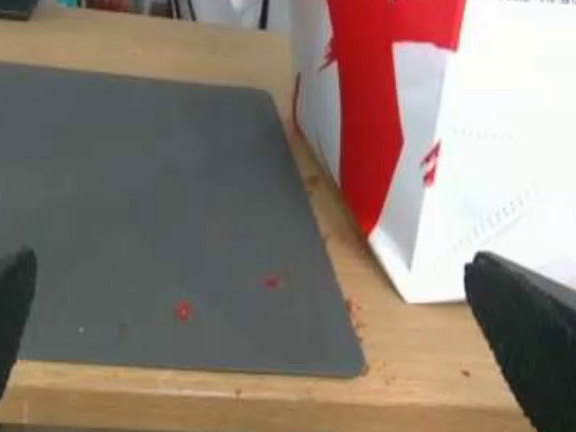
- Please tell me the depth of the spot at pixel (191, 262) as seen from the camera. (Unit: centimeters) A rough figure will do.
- approximately 35 cm
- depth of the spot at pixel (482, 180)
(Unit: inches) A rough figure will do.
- approximately 14 in
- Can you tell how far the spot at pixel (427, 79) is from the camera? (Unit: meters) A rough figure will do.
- approximately 0.33 m
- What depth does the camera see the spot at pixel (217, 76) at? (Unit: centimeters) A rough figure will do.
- approximately 68 cm
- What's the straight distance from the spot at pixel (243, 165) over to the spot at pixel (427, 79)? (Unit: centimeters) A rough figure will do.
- approximately 20 cm
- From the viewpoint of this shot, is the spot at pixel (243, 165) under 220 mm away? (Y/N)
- N
